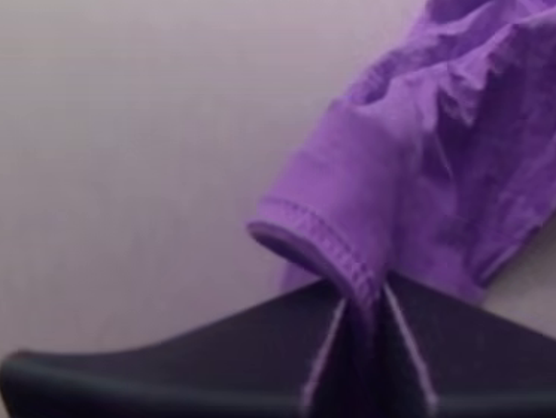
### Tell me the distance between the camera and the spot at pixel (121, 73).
Its depth is about 0.286 meters.

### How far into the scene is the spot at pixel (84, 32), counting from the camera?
0.284 meters, roughly.

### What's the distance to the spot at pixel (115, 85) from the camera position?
The depth is 0.283 meters.

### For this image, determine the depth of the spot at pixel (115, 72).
0.284 meters.

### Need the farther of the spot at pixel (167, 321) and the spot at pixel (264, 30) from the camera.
The spot at pixel (264, 30), by depth.

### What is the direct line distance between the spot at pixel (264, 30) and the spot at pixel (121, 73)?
It's about 0.097 meters.

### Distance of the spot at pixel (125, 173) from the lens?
It's about 0.274 meters away.

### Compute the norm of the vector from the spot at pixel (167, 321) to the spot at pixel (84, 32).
0.174 meters

